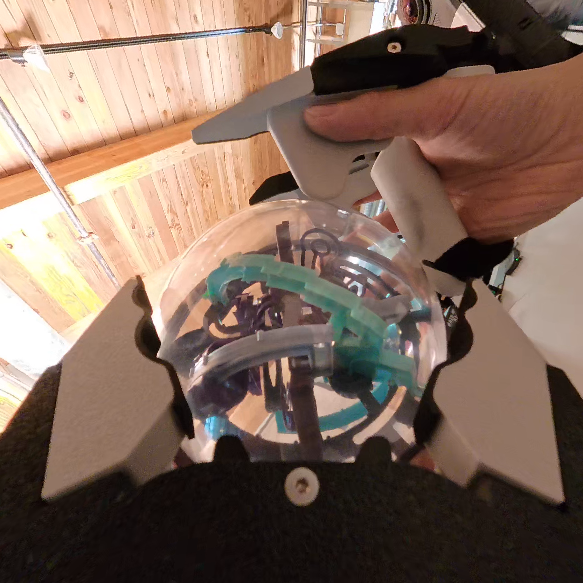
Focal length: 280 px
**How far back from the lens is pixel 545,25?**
Roughly 5.2 inches

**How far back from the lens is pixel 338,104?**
Roughly 5.1 inches

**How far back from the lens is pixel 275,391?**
Roughly 4.6 inches

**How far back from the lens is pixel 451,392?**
Roughly 2.7 inches

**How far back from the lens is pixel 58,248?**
Roughly 90.0 inches

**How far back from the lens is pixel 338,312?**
Roughly 4.5 inches

